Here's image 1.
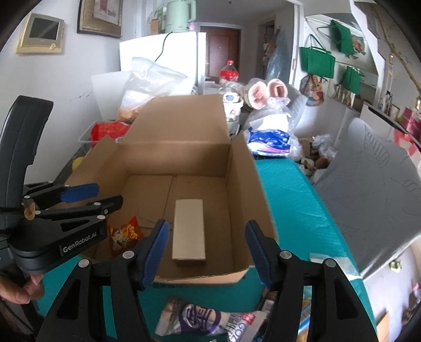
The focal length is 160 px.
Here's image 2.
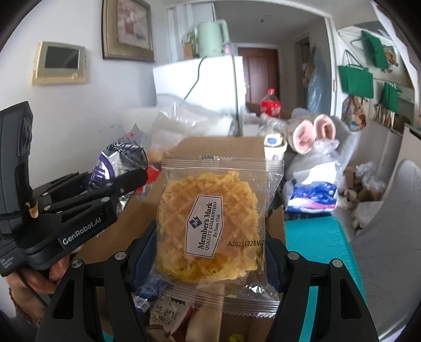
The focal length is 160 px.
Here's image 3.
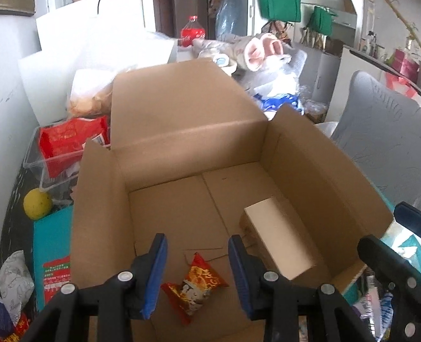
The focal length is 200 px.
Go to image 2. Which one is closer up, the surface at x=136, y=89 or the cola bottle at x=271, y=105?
Looking at the surface at x=136, y=89 and the cola bottle at x=271, y=105, the camera sits closer to the cola bottle at x=271, y=105.

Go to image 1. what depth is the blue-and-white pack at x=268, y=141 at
In camera coordinates, the blue-and-white pack at x=268, y=141 has a depth of 43.2 cm.

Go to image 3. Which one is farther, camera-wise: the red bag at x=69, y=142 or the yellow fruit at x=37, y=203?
Given the red bag at x=69, y=142 and the yellow fruit at x=37, y=203, the farther one from the lens is the red bag.

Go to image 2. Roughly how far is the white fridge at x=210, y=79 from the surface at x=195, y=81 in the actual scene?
A string stretched from the white fridge at x=210, y=79 to the surface at x=195, y=81 would measure 8.3 cm.

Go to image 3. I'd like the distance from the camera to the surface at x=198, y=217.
The distance between the lens and the surface at x=198, y=217 is 25.7 cm.

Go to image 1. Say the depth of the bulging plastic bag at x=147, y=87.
The camera sees the bulging plastic bag at x=147, y=87 at a depth of 41.1 cm.

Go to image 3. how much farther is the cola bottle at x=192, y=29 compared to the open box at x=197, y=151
The extra depth of the cola bottle at x=192, y=29 over the open box at x=197, y=151 is 31.1 cm.

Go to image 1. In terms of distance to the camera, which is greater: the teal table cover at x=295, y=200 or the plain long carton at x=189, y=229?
Between the teal table cover at x=295, y=200 and the plain long carton at x=189, y=229, the greater distance from the camera belongs to the teal table cover.

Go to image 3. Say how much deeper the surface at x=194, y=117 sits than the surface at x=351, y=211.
Relative to the surface at x=351, y=211, the surface at x=194, y=117 is further back by 9.8 cm.

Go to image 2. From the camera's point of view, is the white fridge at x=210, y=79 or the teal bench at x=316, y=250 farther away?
Of the pair the teal bench at x=316, y=250 and the white fridge at x=210, y=79, the one farther out is the white fridge.

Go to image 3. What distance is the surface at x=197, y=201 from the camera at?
In camera coordinates, the surface at x=197, y=201 has a depth of 27.5 cm.

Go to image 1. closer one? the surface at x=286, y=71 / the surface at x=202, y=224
When the surface at x=286, y=71 and the surface at x=202, y=224 are compared by distance to the camera, the closer is the surface at x=202, y=224.

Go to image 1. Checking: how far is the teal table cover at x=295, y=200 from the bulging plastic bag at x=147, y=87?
A string stretched from the teal table cover at x=295, y=200 to the bulging plastic bag at x=147, y=87 would measure 50.3 cm.

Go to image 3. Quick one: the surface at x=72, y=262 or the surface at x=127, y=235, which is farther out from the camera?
Of the surface at x=127, y=235 and the surface at x=72, y=262, the one sitting further away is the surface at x=127, y=235.

